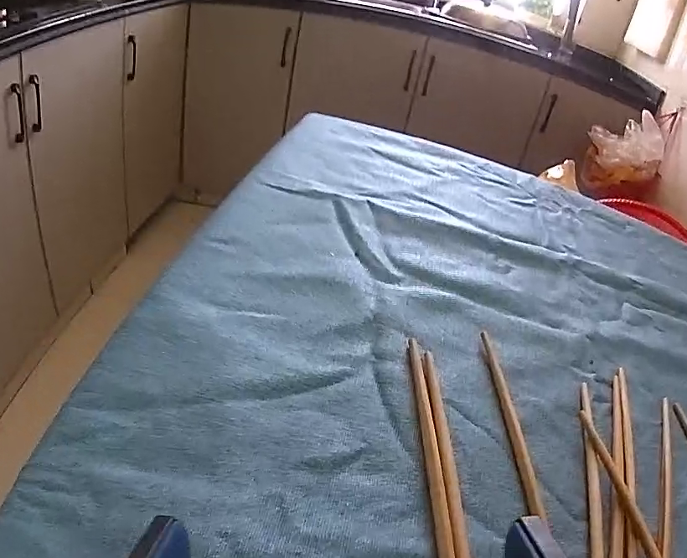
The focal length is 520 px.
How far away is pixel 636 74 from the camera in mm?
1478

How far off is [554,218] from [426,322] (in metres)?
0.285

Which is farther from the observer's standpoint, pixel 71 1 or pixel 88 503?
pixel 71 1

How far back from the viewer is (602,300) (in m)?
0.423

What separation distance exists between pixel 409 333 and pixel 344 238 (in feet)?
0.368

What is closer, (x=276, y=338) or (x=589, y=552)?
(x=589, y=552)

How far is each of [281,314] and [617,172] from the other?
1223mm

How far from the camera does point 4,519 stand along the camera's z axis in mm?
174

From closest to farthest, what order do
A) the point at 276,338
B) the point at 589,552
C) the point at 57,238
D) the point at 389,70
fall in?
1. the point at 589,552
2. the point at 276,338
3. the point at 57,238
4. the point at 389,70

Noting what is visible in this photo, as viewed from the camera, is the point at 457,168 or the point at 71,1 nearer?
the point at 457,168

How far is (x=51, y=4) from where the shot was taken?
3.509 feet

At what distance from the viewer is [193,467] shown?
22.0 centimetres

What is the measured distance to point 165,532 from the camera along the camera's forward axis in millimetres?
96

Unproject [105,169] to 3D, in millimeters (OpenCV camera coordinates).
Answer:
(-628, -318, 1266)

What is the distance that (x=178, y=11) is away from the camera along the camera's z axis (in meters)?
1.353

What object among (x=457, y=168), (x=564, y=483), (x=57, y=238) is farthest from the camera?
(x=57, y=238)

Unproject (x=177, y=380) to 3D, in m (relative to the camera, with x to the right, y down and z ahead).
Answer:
(-0.088, 0.051, 0.258)

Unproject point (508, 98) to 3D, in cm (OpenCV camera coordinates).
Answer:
(47.5, -55.4, 141.6)

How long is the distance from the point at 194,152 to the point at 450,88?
868 millimetres

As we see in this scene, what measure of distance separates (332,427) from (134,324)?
0.131m

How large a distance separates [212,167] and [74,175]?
25.96 inches

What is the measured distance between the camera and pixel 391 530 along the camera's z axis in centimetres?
21.3

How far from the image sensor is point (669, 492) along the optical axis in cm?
25.2
